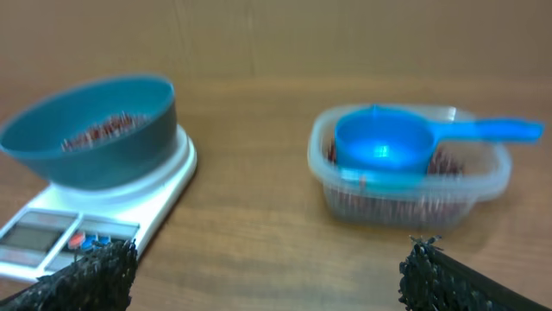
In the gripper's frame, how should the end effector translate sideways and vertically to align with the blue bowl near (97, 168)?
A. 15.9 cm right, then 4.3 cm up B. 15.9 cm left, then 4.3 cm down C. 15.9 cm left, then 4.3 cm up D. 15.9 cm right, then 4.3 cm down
B
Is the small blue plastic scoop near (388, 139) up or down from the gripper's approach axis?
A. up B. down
B
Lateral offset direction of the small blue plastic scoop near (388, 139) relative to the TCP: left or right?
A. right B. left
A
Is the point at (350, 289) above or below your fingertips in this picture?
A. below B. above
A
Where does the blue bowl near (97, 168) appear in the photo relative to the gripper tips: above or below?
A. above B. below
A
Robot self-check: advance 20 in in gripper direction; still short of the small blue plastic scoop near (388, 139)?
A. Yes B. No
B
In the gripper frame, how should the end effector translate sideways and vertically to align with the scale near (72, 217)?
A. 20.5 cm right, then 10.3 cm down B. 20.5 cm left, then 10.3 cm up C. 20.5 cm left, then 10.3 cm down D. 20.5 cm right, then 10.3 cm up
C
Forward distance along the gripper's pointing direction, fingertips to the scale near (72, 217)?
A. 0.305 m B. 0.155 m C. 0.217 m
B
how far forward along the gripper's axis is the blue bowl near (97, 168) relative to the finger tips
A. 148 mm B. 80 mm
A
